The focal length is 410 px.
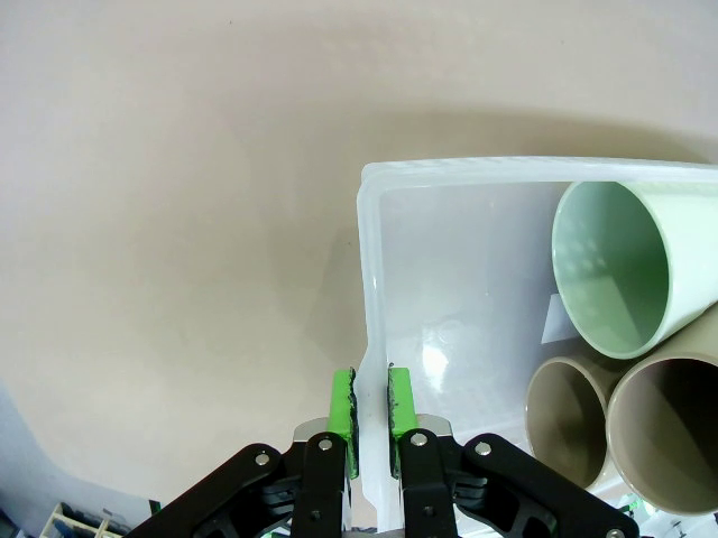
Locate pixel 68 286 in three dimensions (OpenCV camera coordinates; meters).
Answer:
(-0.189, 0.006, 0.228)

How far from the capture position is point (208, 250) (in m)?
0.23

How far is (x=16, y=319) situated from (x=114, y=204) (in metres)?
0.14

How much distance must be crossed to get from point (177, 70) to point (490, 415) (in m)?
0.27

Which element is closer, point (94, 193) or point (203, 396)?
point (94, 193)

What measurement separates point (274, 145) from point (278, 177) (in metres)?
0.02

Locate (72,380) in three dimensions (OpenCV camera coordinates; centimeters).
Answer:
(-22.0, 8.1, 26.3)

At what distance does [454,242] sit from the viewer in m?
0.19

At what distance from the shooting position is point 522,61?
0.20 metres

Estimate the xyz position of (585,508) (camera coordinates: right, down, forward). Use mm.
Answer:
(56, 55, 74)

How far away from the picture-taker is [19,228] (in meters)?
0.21

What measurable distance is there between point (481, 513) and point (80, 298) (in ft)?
0.86

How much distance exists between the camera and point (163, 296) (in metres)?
0.24

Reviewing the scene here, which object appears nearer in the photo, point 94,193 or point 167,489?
point 94,193

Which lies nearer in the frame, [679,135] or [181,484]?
[679,135]

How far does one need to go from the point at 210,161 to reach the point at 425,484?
0.19 m

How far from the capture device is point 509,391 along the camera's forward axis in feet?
0.76

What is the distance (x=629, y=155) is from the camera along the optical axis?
0.22 m

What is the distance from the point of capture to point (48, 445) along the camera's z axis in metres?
0.30

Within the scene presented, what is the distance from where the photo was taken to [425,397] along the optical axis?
0.22 meters

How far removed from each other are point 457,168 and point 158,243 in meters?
0.18

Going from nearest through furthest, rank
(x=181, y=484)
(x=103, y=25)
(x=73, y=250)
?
(x=103, y=25), (x=73, y=250), (x=181, y=484)

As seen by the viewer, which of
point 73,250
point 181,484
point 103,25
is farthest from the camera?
point 181,484
